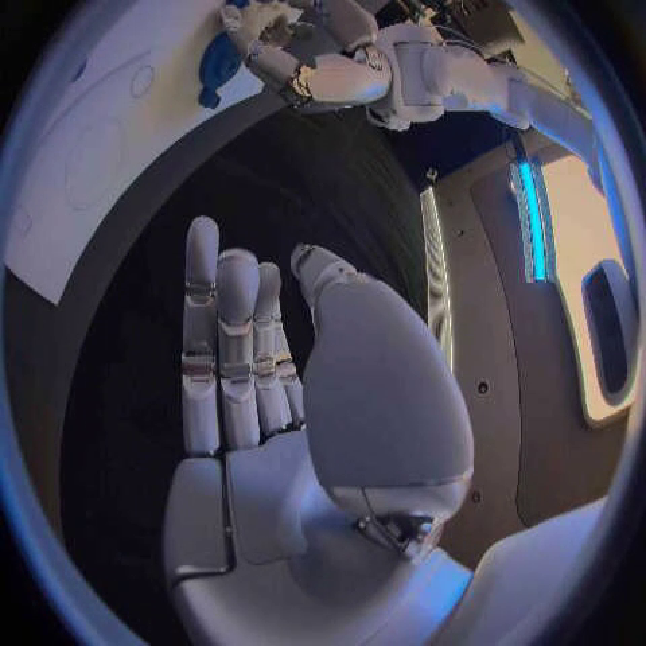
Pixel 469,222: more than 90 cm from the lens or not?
Yes
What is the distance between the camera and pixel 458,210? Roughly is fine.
190 cm
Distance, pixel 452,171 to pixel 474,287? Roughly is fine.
185 cm
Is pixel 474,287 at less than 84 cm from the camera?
No
